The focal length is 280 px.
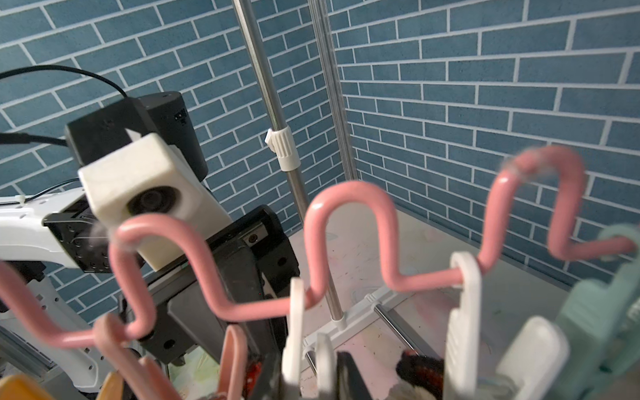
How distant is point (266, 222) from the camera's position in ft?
0.581

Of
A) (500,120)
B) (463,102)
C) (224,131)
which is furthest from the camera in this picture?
(224,131)

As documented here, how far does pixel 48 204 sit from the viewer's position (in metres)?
0.234

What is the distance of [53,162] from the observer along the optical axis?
21.39 inches

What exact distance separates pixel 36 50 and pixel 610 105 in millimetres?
934

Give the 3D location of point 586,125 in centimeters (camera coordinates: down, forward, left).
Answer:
(-10.1, 43.0, -38.3)

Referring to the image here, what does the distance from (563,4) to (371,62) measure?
37.9 cm

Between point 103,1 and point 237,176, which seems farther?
point 237,176

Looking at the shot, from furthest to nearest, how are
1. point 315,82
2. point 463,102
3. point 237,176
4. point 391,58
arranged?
point 315,82, point 237,176, point 391,58, point 463,102

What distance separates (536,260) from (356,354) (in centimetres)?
40.8

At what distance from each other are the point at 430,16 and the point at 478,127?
216mm

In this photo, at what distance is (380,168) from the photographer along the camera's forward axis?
879mm

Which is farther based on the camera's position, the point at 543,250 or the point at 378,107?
the point at 378,107

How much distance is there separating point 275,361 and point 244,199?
76.0 cm

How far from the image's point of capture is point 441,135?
0.640 m

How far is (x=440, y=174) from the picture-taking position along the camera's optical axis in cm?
69.5

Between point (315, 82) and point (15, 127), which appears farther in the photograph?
point (315, 82)

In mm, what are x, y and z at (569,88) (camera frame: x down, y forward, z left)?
(-150, 427, -357)

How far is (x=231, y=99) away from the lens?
28.01 inches

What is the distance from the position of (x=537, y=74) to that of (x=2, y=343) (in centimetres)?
116.1

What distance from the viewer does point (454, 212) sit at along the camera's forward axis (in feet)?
2.334

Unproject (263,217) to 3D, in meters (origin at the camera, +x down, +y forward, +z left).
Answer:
(0.011, 0.177, 0.037)

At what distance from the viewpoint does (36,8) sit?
47.2 cm
